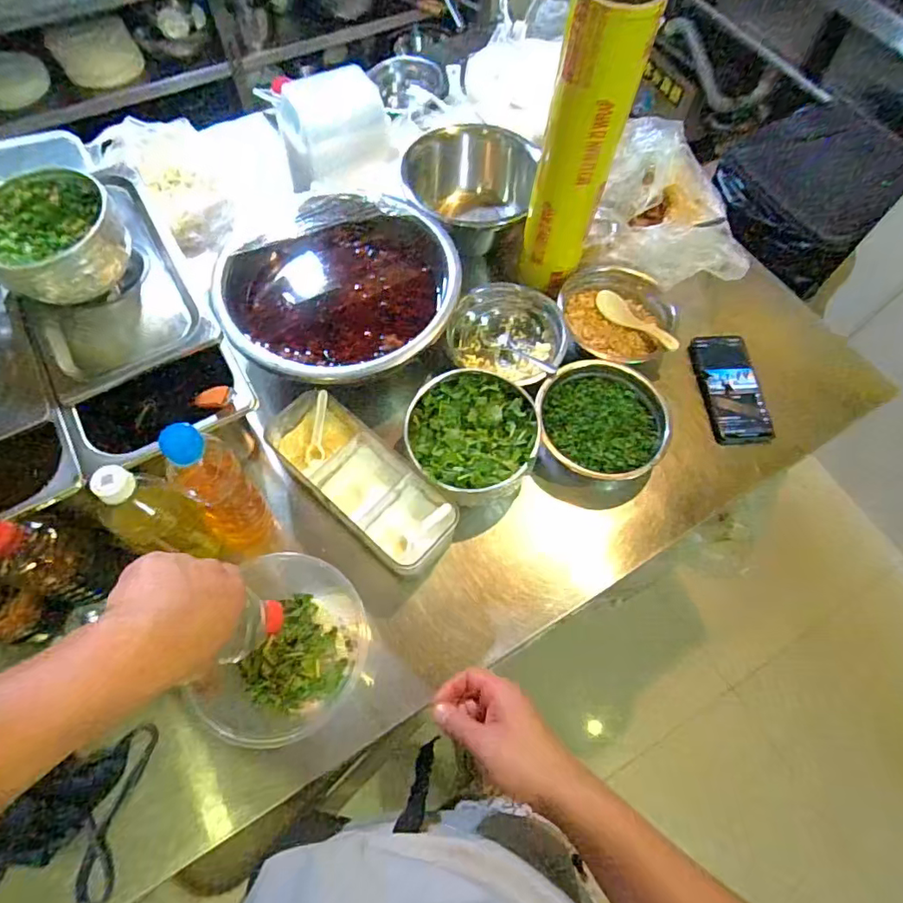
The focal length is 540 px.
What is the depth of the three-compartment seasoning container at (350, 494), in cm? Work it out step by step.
Edge pixels: (283, 410), (441, 555)
Actual size: about 24.6 cm
Size in pixels = sqrt((441 - 283)^2 + (555 - 410)^2) = 214 px
Distance = focal length * actual size / size in pixels = 540 * 24.6 / 214 = 62.1 cm
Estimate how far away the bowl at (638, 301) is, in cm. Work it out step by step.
Edge pixels: (559, 308), (675, 308)
Actual size: about 16.0 cm
Size in pixels = 675 - 559 = 116 px
Distance = focal length * actual size / size in pixels = 540 * 16.0 / 116 = 74.5 cm
